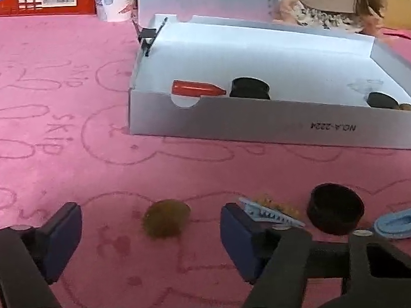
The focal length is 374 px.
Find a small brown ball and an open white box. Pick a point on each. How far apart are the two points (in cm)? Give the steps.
Small brown ball: at (166, 218), depth ≈ 18.2 cm
Open white box: at (301, 125), depth ≈ 25.1 cm
Offset in the image plane ≈ 10.9 cm
Depth offset = 25.1 − 18.2 = 6.9 cm
Straight-line distance = √(offset in the image plane² + depth offset²) = √(10.9² + 6.9²) = 12.9 cm
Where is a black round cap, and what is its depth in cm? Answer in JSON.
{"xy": [335, 207], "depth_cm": 19.0}
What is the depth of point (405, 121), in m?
0.243
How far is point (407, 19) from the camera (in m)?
0.606
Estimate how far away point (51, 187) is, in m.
0.214
